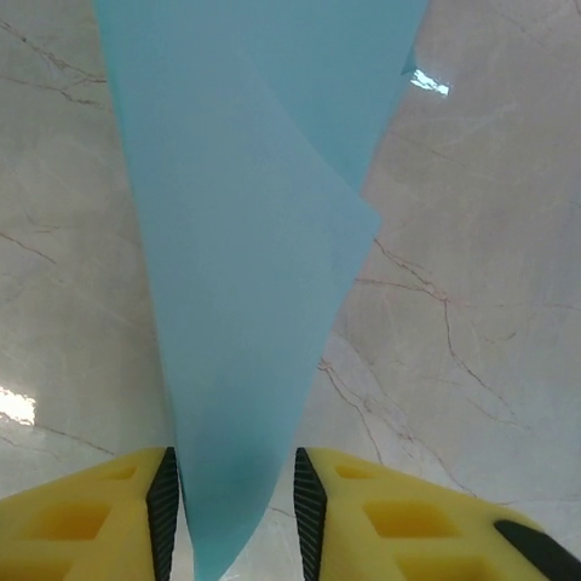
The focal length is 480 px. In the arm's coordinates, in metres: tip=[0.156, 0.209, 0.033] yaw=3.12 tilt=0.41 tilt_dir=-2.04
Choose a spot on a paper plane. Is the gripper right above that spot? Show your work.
Paper plane: at (235, 242)
Where the gripper would land: (216, 423)
Offset right in the image ≈ 0.005 m
Offset up in the image ≈ 0.045 m
Image right, in the arm's axes = (cos(yaw), sin(yaw)) = (cos(3.12), sin(3.12)) = (-1.000, 0.022)
Image up, in the arm's axes = (-sin(yaw), cos(yaw)) = (-0.022, -1.000)
Move = offset right × image right + offset up × image up = 0.005 × (-1.000, 0.022) + 0.045 × (-0.022, -1.000) = (-0.006, -0.045) m
Target = tip + move = (0.156, 0.209) + (-0.006, -0.045) = (0.150, 0.164) m
Length of the move = √((-0.006)² + (-0.045)²) = 0.045 m
Lined up (within 0.02 m)? 0.045 ≥ 0.02, so no
